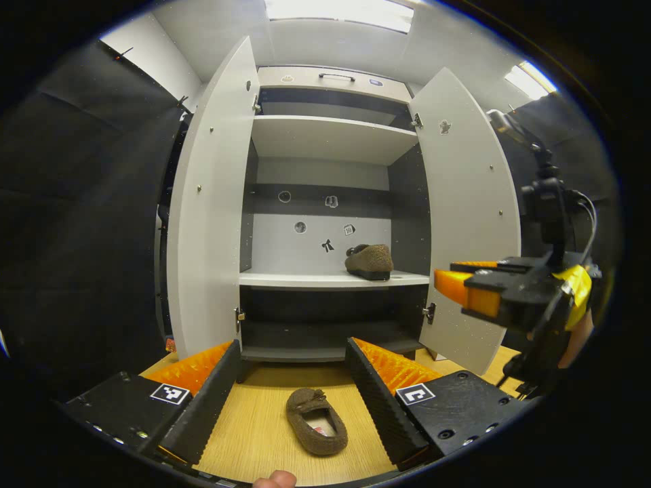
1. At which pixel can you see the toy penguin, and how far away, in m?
There isn't a toy penguin in this view.
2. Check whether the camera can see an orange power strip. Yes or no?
No
3. Point to the shoe cabinet.
330,278
